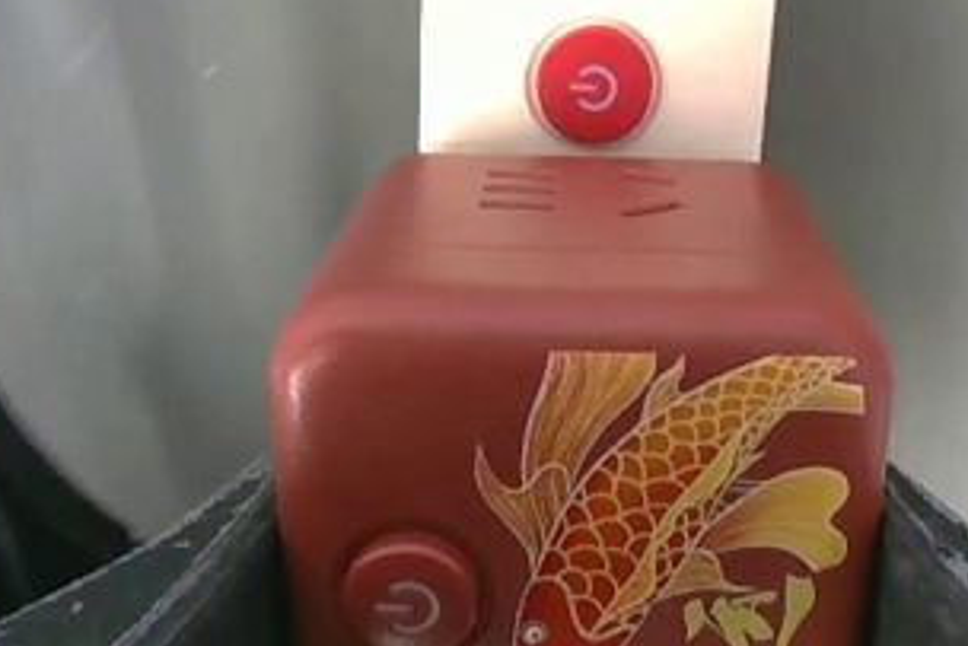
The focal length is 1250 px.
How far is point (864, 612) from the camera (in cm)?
11.7
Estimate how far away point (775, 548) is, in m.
0.11
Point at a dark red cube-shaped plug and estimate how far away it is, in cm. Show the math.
Position in the image: (587, 389)
Endpoints: (278, 483), (880, 483)
Size in pixels = 880 − 278 = 602 px
Physical size ≈ 5.4 cm
Distance = focal length × physical size / size in pixels = 1250 × 5.4 / 602 = 11.2 cm
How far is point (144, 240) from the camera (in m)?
0.25
